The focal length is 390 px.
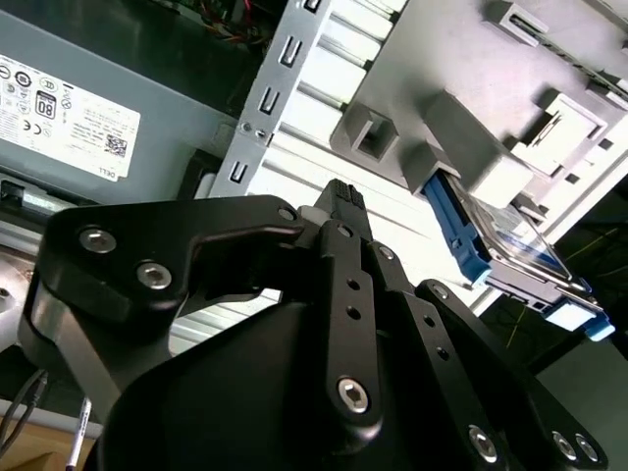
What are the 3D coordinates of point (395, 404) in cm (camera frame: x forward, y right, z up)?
(7.6, 1.6, -3.4)

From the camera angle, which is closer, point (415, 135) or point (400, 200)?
point (415, 135)

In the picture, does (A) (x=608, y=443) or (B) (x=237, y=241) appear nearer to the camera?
(B) (x=237, y=241)

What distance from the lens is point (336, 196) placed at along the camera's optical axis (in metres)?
0.153

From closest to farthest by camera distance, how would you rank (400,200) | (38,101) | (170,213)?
(170,213), (38,101), (400,200)

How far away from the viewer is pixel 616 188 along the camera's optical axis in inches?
42.50

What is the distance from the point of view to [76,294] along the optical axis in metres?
0.069

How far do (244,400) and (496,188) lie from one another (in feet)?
0.665

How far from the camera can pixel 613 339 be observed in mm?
1224

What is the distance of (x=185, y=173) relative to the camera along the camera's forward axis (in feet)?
0.624

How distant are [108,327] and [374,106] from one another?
307 millimetres

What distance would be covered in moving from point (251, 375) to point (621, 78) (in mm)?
366

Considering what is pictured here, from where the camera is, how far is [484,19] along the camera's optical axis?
0.967 ft

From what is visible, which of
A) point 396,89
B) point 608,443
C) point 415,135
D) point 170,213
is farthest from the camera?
point 608,443

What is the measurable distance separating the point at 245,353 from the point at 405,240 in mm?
369

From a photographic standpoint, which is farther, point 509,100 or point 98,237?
point 509,100

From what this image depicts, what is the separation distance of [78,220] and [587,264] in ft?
5.850

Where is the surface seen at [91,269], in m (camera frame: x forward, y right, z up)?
(0.067, -0.039, -0.006)

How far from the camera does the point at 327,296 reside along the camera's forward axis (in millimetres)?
87

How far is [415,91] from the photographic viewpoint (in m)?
0.327

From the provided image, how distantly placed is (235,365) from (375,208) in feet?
1.128

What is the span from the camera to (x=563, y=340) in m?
1.726

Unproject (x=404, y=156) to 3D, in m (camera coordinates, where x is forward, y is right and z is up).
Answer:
(0.361, 0.086, 0.072)
